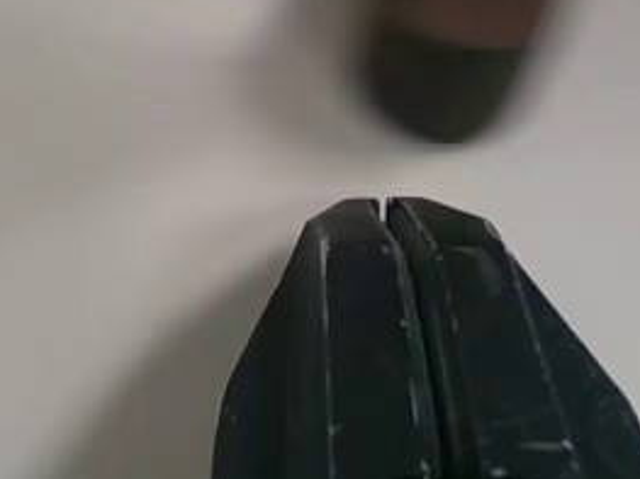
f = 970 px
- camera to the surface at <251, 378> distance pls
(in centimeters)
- Around 7.6 centimeters.
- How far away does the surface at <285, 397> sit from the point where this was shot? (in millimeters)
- The depth is 70 millimeters.
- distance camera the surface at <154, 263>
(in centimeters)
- Maybe 10.5 centimeters.
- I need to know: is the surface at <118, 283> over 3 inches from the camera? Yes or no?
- yes
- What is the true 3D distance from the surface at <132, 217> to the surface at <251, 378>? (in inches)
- Around 1.5 inches, point to point.
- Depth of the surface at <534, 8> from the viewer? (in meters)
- That's 0.109 meters.
